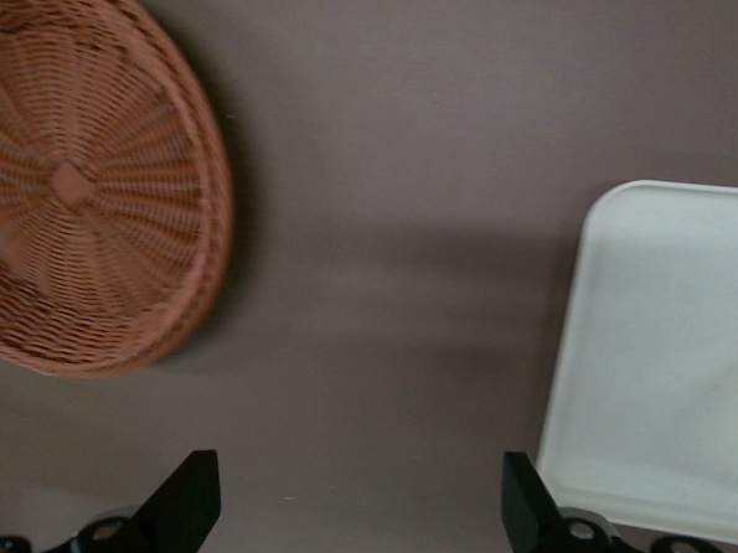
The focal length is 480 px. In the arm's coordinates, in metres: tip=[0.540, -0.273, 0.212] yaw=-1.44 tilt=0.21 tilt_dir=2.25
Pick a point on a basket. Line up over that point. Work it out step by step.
Basket: pixel (99, 186)
Going straight down, the gripper lands at: (432, 297)
Offset right in the picture ≈ -0.256 m
Offset up in the picture ≈ 0.083 m
Picture right, in the arm's axes = (cos(yaw), sin(yaw)) = (cos(-1.44), sin(-1.44)) = (0.130, -0.991)
Picture up, in the arm's axes = (-sin(yaw), cos(yaw)) = (0.991, 0.130)
Move = offset right × picture right + offset up × picture up = -0.256 × (0.130, -0.991) + 0.083 × (0.991, 0.130) = (0.049, 0.264) m
Goal = tip + move = (0.540, -0.273) + (0.049, 0.264) = (0.589, -0.009) m
Distance to move = √(0.049² + 0.264²) = 0.269 m
Lined up already (within 0.02 m)? 0.269 ≥ 0.02, so no
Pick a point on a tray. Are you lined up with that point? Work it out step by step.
Tray: pixel (671, 336)
Going straight down, the gripper lands at: (432, 297)
Offset right in the picture ≈ 0.172 m
Offset up in the picture ≈ -0.022 m
Picture right, in the arm's axes = (cos(yaw), sin(yaw)) = (cos(-1.44), sin(-1.44)) = (0.130, -0.991)
Picture up, in the arm's axes = (-sin(yaw), cos(yaw)) = (0.991, 0.130)
Move = offset right × picture right + offset up × picture up = 0.172 × (0.130, -0.991) + (-0.022) × (0.991, 0.130) = (0.001, -0.173) m
Goal = tip + move = (0.540, -0.273) + (0.001, -0.173) = (0.541, -0.446) m
Distance to move = √(0.001² + (-0.173)²) = 0.173 m
Lined up (within 0.02 m)? 0.173 ≥ 0.02, so no
